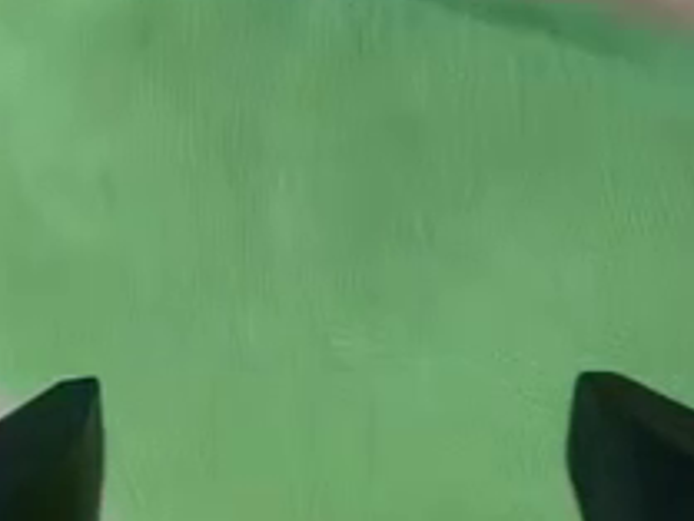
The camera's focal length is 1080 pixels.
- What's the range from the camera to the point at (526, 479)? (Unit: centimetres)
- Approx. 19.0 cm
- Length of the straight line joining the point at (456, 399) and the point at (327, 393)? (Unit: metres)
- Approx. 0.026 m
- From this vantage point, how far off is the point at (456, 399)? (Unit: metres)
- Approx. 0.191 m
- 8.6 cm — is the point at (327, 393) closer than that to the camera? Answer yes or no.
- No
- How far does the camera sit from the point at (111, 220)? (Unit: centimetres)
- Approx. 21.3 cm
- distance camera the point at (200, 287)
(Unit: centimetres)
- Approx. 20.9 cm
